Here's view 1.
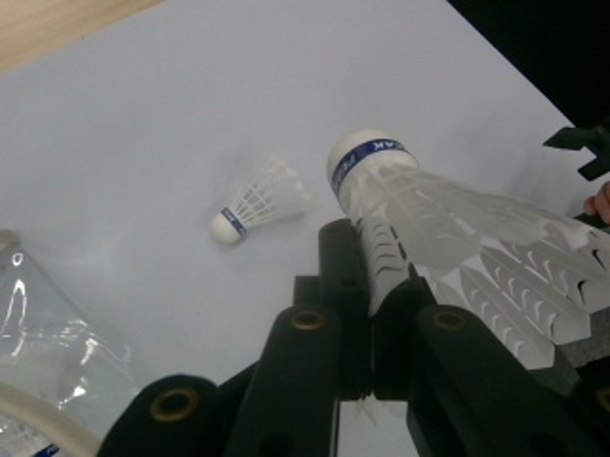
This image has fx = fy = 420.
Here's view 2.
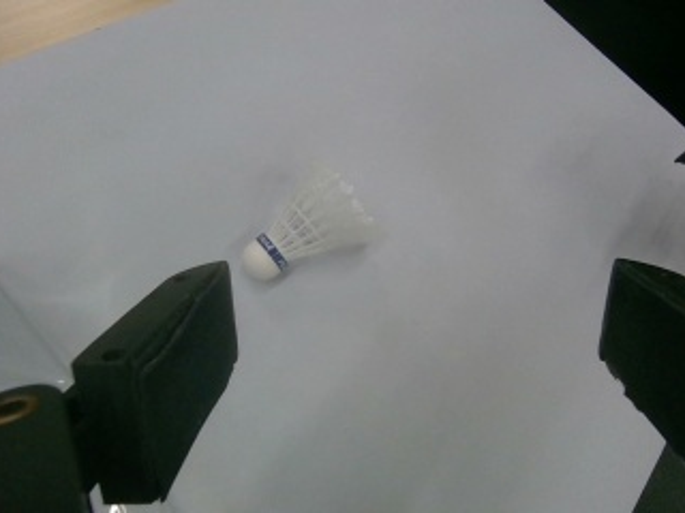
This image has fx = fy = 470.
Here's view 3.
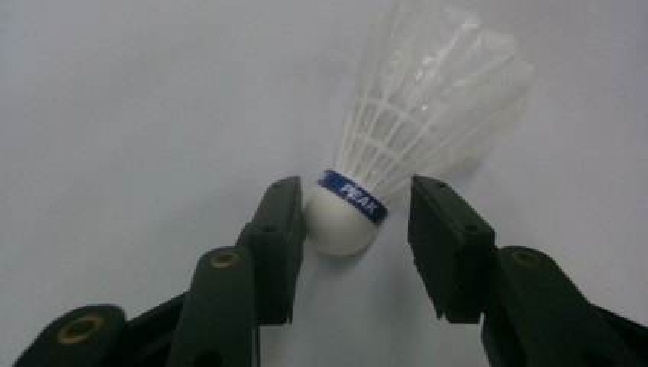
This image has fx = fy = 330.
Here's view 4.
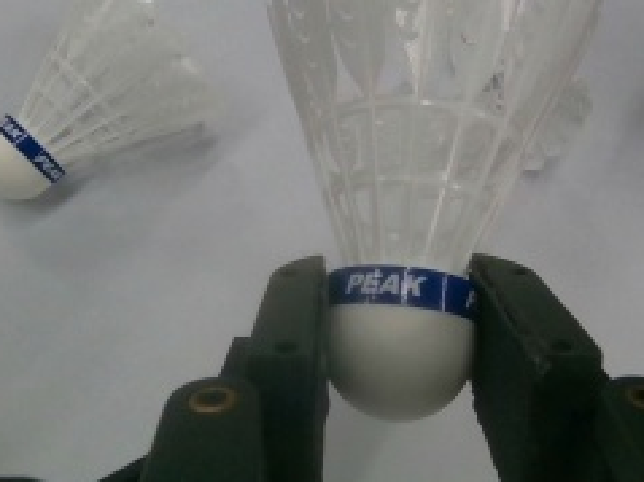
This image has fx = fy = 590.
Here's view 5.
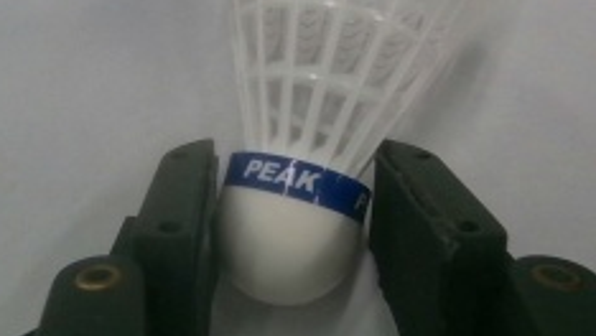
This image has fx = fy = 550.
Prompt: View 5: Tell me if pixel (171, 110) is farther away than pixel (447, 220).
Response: Yes.

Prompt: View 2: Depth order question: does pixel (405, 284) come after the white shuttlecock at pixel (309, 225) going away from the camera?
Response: Yes.

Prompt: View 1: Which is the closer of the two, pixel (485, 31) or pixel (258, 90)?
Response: Pixel (258, 90).

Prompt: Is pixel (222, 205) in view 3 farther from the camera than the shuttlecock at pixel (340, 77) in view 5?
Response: Yes.

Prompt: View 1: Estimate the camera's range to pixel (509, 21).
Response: Around 21.7 inches.

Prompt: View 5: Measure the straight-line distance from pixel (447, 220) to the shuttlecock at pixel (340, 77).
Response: Around 1.1 inches.

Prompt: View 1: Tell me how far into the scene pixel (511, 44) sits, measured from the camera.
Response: Around 21.1 inches.

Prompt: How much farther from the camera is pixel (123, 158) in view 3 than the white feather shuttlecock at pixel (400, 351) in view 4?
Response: 1.3 inches.

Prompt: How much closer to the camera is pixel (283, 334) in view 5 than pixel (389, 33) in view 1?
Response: 14.6 inches.

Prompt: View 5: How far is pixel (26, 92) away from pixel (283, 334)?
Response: Around 3.0 inches.

